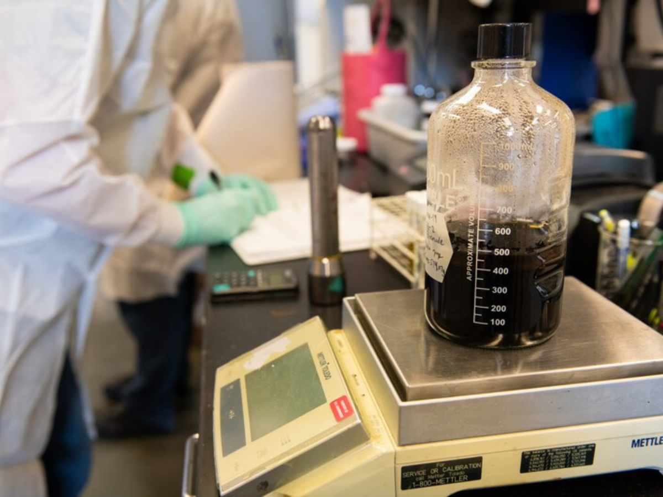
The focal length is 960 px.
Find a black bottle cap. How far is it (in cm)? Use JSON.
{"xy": [504, 40], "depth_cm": 71.3}
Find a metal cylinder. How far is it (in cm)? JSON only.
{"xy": [324, 214], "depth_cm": 98.0}
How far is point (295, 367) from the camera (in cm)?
78.6
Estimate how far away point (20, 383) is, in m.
1.165
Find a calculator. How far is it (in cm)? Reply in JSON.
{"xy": [254, 284], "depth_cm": 105.3}
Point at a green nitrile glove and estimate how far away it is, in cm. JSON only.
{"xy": [216, 216], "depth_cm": 122.1}
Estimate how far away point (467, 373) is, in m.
0.718
